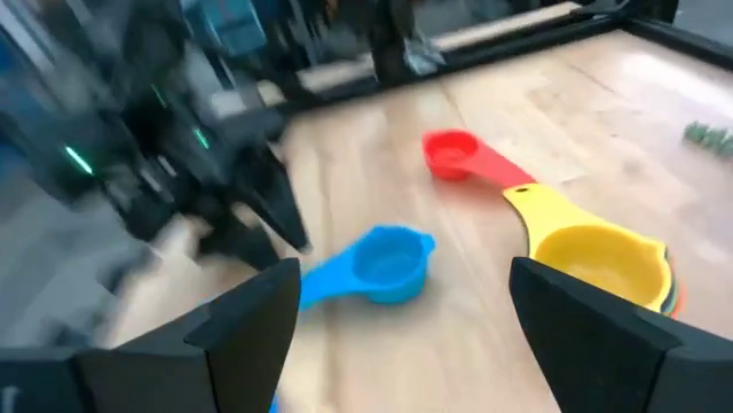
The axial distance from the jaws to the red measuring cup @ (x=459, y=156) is 11.7 inches.
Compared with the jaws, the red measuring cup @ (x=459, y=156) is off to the right.
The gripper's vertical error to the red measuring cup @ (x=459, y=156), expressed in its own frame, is 1.3 inches down.
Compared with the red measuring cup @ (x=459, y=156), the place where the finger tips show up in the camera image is lower.
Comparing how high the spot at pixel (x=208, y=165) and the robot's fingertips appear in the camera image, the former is higher.
